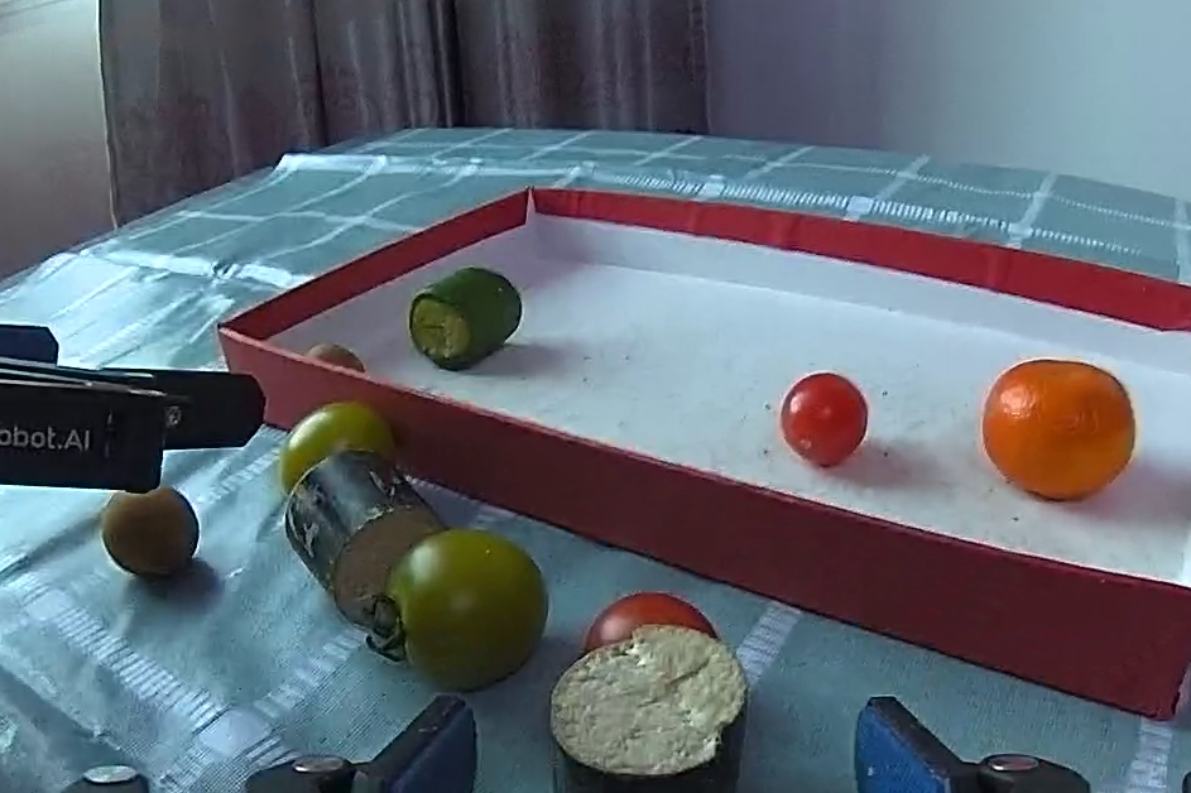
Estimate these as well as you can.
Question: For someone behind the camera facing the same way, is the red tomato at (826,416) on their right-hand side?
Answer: yes

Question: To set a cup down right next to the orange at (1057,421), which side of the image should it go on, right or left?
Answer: right

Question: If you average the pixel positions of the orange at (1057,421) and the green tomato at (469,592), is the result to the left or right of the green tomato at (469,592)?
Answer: right

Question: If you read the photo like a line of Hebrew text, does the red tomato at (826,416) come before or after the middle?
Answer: before

